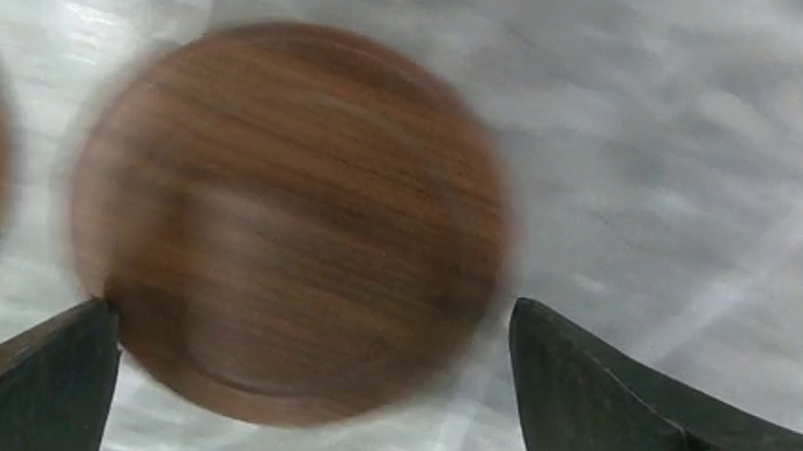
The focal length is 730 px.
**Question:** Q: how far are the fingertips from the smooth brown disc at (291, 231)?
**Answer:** About 0.7 inches

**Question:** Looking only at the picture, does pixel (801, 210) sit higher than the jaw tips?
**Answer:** Yes

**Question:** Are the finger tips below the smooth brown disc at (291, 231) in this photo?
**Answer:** Yes

